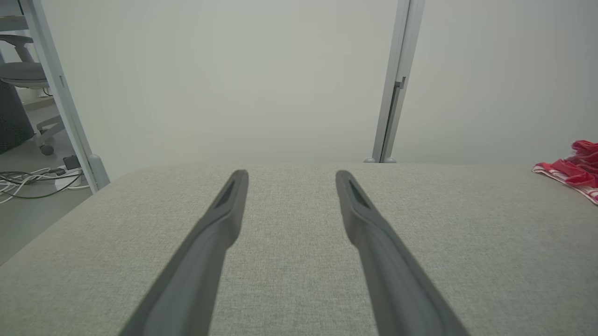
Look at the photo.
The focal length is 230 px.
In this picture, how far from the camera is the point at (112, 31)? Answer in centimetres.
62.9 cm
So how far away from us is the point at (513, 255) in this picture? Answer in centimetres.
24.4 cm
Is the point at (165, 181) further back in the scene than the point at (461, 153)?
Nope
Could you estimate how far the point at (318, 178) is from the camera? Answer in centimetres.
40.4 cm
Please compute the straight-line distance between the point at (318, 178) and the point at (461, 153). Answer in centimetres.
64.2 cm
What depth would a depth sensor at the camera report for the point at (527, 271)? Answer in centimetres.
22.5 cm
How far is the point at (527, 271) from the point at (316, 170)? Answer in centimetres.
31.0 cm
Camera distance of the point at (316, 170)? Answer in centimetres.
43.8 cm
